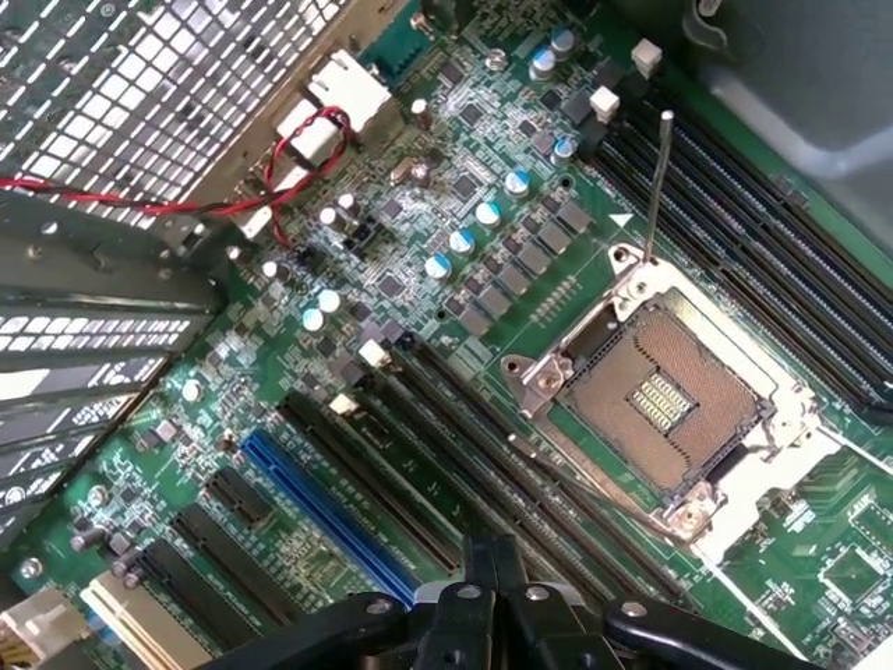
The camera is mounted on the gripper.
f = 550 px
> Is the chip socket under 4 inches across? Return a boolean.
true
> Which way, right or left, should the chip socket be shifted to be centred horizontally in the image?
left
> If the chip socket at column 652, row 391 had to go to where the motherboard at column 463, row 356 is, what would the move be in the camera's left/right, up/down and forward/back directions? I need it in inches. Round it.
left by 3 inches, then up by 0 inches, then forward by 0 inches
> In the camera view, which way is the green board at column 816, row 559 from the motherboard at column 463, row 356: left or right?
right
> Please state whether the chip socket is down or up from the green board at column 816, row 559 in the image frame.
up
